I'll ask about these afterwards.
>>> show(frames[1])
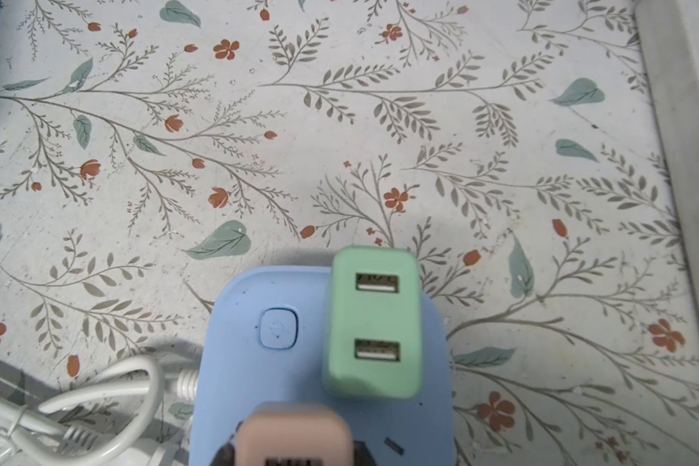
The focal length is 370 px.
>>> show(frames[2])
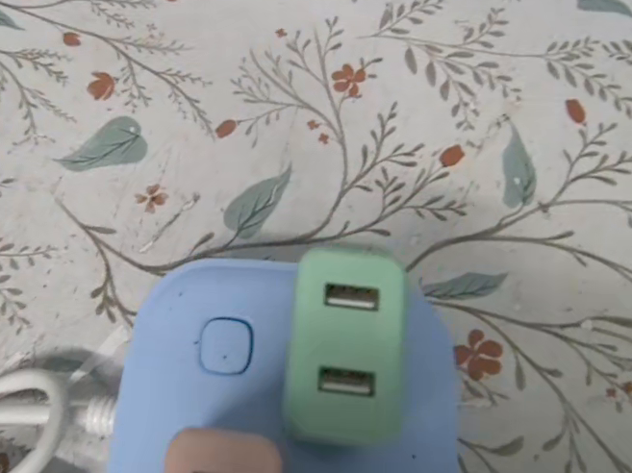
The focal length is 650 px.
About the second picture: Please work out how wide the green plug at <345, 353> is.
2.6 centimeters

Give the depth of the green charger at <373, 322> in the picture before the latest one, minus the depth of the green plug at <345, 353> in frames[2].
-4.1 centimeters

